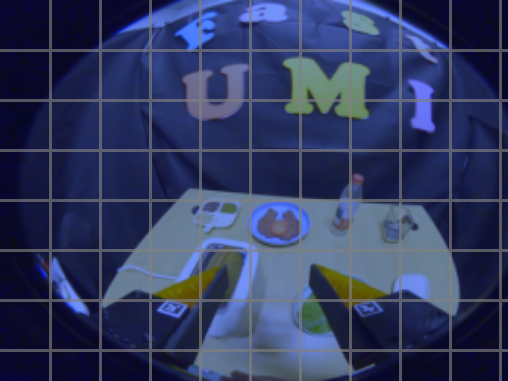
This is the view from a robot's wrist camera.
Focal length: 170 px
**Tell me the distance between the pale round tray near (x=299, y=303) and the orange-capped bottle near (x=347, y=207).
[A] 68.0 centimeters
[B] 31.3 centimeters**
B

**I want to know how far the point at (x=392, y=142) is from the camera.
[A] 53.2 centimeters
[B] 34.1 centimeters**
A

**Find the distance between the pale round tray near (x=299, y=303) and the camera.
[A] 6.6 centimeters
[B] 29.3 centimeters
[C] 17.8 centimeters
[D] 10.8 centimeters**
B

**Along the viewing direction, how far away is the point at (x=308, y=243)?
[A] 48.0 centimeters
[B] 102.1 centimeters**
A

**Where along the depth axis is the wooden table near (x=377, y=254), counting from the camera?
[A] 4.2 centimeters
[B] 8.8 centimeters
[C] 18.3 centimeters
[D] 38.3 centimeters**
D

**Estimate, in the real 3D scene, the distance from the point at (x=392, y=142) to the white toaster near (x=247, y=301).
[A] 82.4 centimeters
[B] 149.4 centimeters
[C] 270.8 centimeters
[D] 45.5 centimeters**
A

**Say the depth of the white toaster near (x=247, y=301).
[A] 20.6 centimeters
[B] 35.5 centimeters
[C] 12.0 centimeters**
A

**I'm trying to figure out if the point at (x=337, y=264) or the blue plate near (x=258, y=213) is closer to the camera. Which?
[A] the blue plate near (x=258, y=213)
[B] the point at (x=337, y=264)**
B

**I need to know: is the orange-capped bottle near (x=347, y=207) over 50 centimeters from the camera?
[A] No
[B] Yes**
A

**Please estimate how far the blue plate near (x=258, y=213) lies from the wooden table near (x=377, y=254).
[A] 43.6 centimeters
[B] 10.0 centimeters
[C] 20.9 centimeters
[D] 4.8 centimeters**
A

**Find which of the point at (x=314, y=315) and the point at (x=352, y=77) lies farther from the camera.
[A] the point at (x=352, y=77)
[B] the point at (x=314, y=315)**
A

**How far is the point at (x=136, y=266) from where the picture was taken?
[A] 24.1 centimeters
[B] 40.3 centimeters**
B

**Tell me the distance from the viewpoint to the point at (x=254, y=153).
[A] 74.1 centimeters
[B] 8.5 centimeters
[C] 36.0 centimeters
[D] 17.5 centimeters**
A

